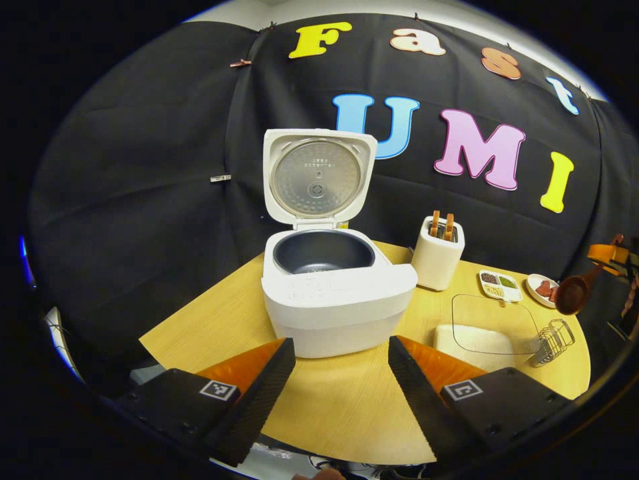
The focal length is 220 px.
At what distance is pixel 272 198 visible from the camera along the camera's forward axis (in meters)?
0.459

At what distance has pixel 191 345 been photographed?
12.86 inches

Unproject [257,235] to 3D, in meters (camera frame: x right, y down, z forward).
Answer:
(-0.304, -0.025, 1.018)

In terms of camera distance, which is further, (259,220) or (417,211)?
(259,220)

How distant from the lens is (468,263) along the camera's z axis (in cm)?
63.5

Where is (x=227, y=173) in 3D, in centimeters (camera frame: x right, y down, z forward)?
(-43.9, -35.3, 89.4)

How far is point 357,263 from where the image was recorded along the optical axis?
1.517ft

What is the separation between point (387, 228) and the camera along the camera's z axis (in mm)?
764

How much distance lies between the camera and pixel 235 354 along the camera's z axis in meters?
0.327

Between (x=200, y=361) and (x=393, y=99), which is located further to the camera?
(x=393, y=99)

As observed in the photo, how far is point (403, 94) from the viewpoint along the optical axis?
0.556 metres

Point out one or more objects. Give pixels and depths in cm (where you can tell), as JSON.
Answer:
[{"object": "wire chopstick holder", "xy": [549, 340]}, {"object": "white toaster", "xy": [439, 257], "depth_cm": 46.0}, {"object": "white rice cooker", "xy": [337, 301], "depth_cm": 23.7}]

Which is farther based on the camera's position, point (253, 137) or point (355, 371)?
point (253, 137)

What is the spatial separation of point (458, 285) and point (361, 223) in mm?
433

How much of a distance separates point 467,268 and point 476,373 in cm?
69.0

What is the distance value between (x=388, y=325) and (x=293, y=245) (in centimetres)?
27.5

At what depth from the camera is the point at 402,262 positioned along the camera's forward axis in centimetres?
65.5

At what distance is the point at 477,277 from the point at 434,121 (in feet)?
2.074
